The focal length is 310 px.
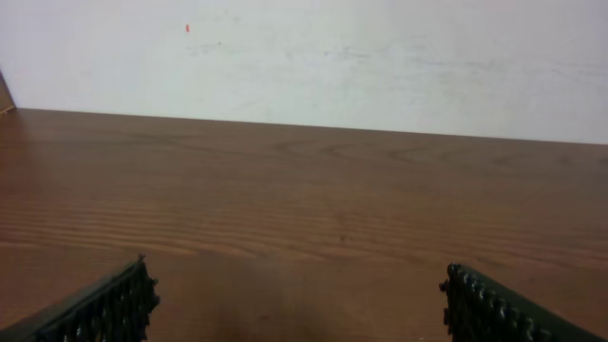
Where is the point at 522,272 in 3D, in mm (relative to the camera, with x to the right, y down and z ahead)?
(232, 108, 327)

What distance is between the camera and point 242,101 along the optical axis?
589 millimetres

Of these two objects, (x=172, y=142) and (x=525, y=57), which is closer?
(x=172, y=142)

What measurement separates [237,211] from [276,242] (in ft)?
0.234

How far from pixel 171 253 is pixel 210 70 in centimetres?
36.1

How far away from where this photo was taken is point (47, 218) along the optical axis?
346 mm

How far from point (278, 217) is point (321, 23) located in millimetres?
345

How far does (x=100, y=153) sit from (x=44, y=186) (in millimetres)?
96

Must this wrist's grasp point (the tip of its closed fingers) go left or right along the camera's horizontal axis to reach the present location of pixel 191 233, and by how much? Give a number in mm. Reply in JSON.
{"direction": "left", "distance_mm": 126}

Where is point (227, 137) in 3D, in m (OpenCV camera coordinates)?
(-0.140, -0.060, 0.549)

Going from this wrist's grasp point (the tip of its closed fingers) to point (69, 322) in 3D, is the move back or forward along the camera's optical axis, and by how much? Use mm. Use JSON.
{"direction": "back", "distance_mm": 31}

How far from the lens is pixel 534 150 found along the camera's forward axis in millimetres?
604

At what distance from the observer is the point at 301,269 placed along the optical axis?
31.1 centimetres

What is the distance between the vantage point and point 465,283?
0.293ft

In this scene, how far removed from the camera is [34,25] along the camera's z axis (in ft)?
1.694

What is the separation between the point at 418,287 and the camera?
30.2 cm

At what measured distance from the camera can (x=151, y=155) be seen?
18.84 inches

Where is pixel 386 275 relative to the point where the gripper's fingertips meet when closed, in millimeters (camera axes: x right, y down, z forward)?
(82, 72, 215)

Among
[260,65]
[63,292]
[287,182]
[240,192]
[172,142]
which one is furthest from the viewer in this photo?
[260,65]

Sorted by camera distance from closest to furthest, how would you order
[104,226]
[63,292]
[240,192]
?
[63,292]
[104,226]
[240,192]

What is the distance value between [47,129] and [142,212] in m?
0.325

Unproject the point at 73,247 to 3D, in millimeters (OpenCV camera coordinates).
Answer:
(-238, 78, 312)

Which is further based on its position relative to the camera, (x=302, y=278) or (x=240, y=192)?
(x=240, y=192)

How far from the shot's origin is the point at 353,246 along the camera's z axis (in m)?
0.342

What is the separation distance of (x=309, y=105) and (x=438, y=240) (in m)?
0.349

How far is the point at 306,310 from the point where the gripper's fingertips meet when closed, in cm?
19.8

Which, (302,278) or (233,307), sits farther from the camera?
(302,278)
